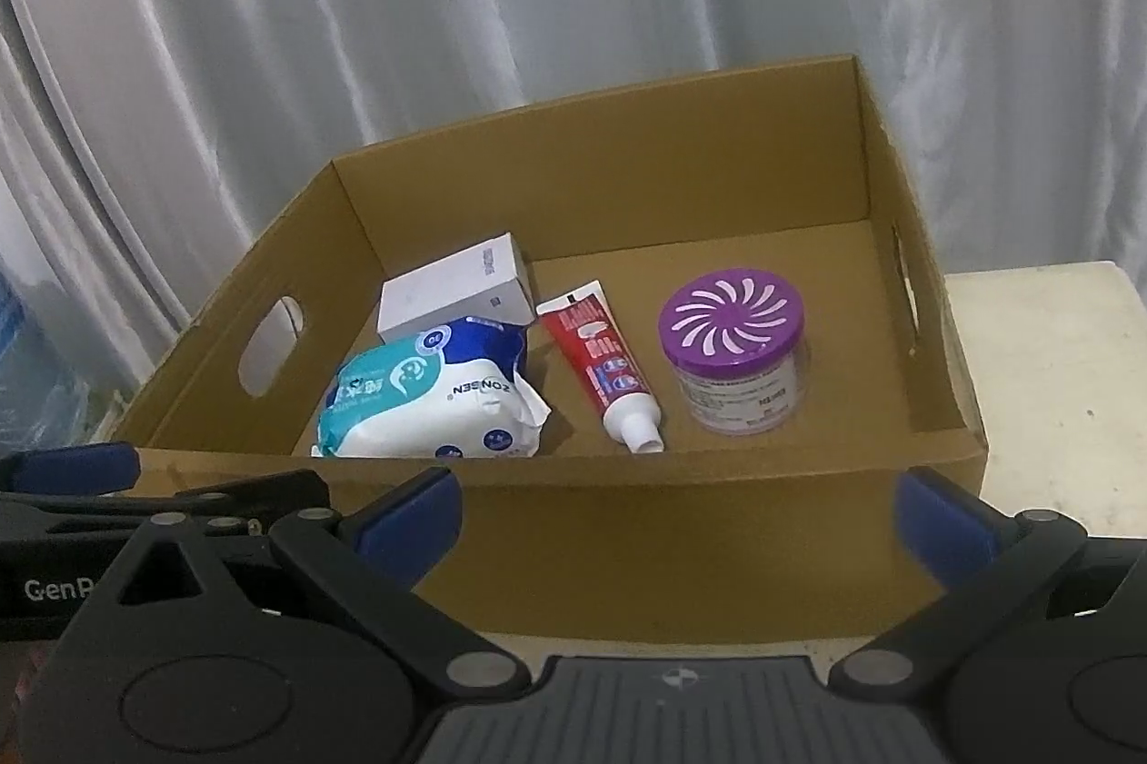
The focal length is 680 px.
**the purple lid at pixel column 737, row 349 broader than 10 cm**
nope

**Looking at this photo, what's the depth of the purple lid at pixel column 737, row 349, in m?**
around 0.252 m

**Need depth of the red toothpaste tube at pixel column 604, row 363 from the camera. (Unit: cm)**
around 29.6 cm

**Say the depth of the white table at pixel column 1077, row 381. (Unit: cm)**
around 26.8 cm

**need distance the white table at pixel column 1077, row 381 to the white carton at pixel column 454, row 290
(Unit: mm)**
around 327 mm

